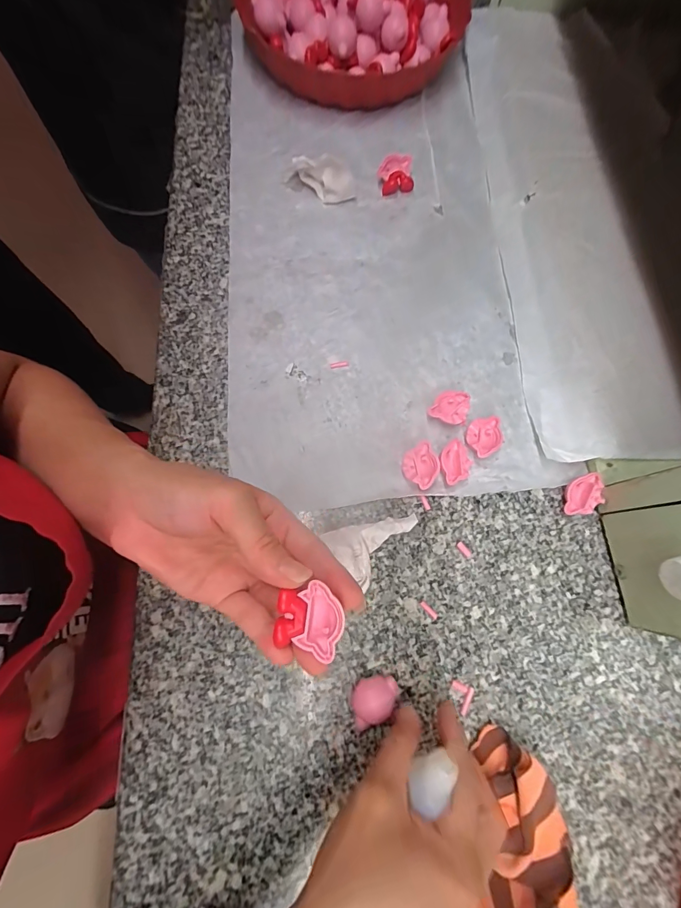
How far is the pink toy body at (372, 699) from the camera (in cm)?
25.4
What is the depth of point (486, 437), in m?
0.30
